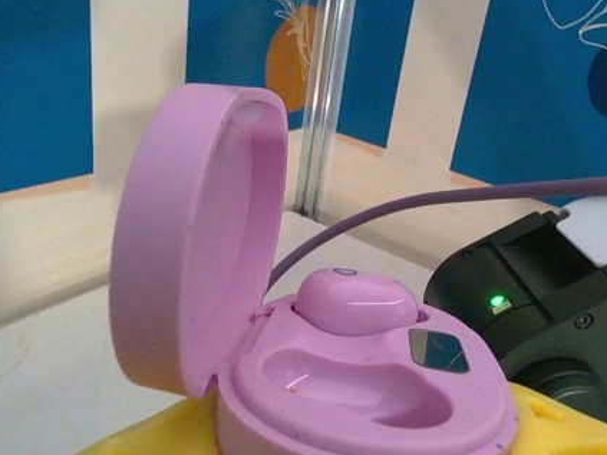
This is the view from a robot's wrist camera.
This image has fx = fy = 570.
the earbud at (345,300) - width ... 1.1 cm
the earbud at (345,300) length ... 2.0 cm
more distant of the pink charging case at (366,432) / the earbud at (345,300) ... the earbud
